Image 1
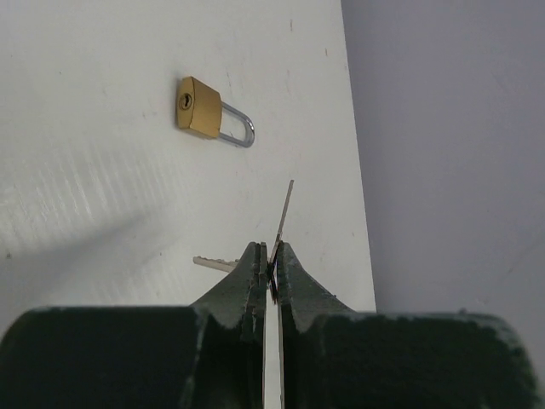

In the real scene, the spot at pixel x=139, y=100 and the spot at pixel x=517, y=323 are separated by 62.1 cm, point to point.
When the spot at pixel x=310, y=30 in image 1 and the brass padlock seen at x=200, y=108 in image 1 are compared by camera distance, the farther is the spot at pixel x=310, y=30 in image 1.
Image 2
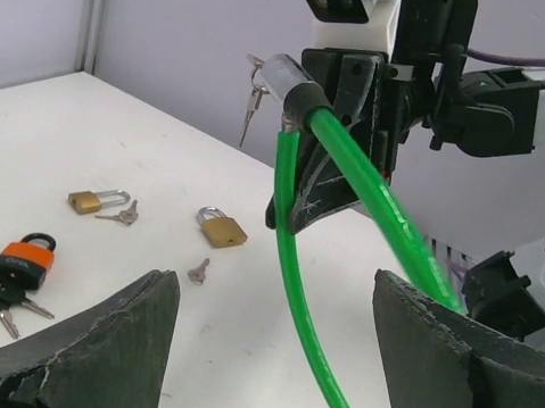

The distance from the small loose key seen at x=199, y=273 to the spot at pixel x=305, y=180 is 26.0 cm.
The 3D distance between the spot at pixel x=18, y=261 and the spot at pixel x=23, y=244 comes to 2.8 cm.
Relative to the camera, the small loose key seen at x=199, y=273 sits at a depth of 50.3 cm.
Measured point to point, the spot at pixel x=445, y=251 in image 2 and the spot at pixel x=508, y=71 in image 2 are 46.1 cm apart.
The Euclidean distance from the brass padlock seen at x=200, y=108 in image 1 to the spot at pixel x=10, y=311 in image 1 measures 12.8 cm.
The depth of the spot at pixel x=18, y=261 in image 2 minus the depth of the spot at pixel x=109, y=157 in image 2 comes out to -23.8 cm.
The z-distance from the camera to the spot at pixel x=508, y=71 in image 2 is 38.0 cm.
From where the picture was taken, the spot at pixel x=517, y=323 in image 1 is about 52.1 cm away.
